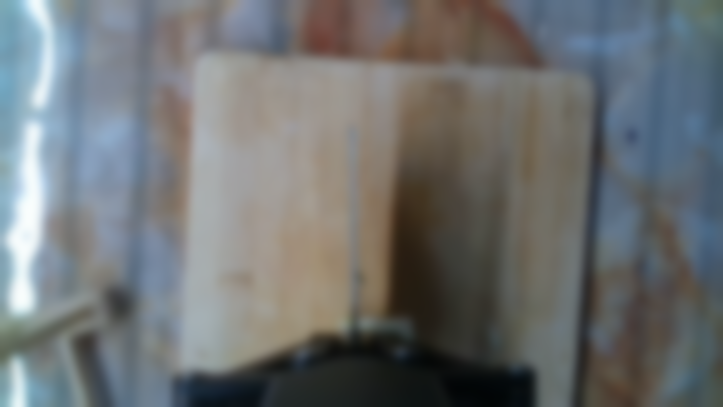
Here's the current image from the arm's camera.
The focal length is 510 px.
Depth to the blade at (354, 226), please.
The blade at (354, 226) sits about 0.299 m away.
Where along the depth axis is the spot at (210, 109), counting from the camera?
Roughly 0.294 m.
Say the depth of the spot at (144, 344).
The depth is 0.317 m.
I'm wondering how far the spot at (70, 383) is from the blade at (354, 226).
About 0.201 m.
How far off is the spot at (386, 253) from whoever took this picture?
It's 0.303 m away.
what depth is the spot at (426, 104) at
0.300 m, roughly.
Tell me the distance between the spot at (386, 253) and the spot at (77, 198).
It's about 0.190 m.
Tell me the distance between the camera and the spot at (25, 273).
Looks like 0.311 m.
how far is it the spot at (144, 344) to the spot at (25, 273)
About 0.083 m, straight-line.
